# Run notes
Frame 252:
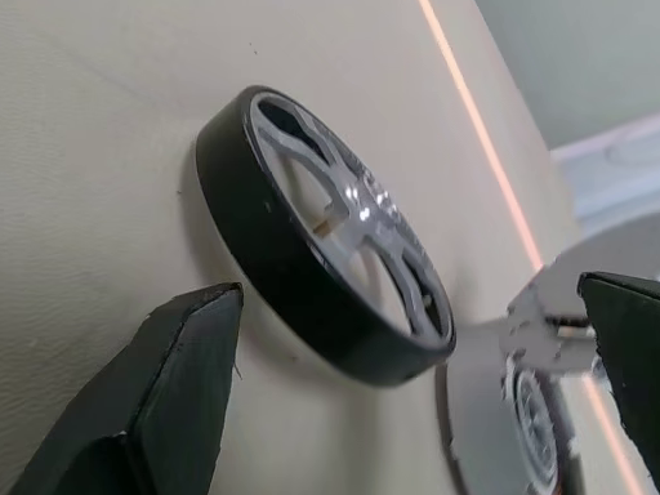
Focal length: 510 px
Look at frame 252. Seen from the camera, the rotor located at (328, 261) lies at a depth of 0.103 m.
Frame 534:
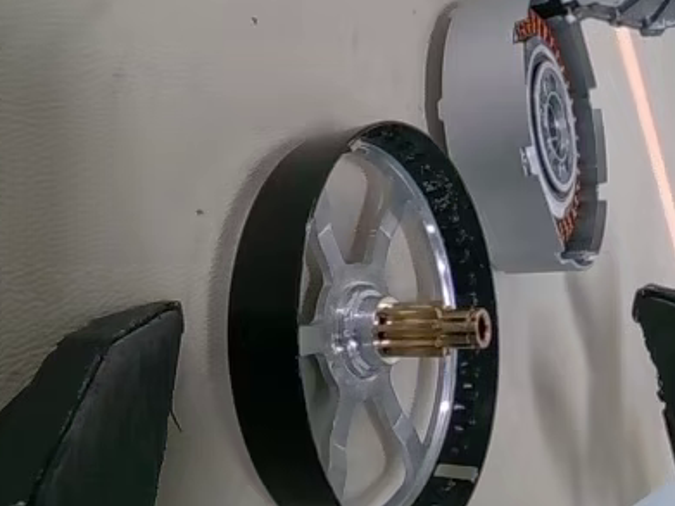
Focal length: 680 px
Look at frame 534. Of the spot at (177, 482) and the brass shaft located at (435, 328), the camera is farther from the brass shaft located at (435, 328).
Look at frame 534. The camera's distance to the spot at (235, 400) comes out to 0.118 m.
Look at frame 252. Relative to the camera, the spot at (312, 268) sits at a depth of 0.102 m.
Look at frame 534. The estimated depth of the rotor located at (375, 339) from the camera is 0.135 m.
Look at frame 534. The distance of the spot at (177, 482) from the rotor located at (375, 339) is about 0.050 m.
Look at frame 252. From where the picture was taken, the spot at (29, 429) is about 0.082 m away.
